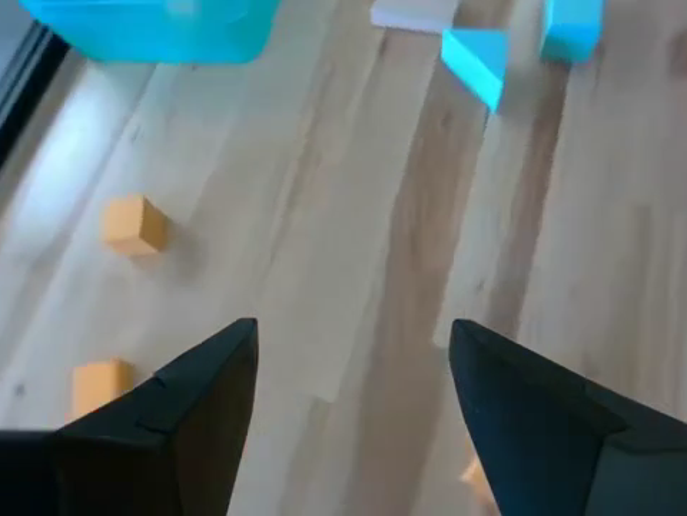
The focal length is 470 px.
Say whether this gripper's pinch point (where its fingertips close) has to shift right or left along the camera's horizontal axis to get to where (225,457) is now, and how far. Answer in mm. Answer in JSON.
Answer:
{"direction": "left", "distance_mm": 25}

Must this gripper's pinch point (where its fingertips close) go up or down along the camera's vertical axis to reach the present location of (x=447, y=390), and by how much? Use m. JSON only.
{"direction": "down", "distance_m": 0.053}

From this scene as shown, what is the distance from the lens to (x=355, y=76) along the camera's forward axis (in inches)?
13.35

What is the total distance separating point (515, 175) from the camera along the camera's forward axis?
0.29m

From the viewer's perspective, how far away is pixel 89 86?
0.38m

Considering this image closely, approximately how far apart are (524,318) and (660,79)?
181 millimetres

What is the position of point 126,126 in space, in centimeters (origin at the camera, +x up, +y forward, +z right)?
(10.4, 35.8, -17.2)

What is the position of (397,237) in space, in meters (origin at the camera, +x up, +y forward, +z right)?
(0.013, 0.294, 0.033)

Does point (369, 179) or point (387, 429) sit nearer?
point (387, 429)

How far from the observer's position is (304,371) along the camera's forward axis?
0.27m

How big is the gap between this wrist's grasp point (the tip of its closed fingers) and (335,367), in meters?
0.17

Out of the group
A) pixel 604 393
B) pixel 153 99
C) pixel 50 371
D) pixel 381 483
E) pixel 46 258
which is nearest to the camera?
pixel 604 393

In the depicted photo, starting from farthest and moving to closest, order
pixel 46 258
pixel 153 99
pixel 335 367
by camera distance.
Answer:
pixel 153 99
pixel 46 258
pixel 335 367

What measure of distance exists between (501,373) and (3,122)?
0.43 metres

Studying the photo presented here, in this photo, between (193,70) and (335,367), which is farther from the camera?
(193,70)

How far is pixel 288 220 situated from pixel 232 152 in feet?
0.23

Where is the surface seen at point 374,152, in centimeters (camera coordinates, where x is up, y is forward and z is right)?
(7.1, 31.6, 2.0)

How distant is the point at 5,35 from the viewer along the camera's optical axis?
41.1cm

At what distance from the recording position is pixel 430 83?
327mm

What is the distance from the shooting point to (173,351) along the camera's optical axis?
0.952 feet

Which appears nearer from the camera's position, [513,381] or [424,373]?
[513,381]

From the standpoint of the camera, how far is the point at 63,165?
35.5 cm

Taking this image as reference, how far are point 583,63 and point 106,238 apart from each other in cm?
33.3

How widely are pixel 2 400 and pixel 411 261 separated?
28.6 cm

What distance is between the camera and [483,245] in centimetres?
28.3

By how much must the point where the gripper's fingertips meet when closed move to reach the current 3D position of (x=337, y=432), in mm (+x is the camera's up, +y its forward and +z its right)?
(-78, 151, -8)

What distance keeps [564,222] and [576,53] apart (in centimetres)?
11.4
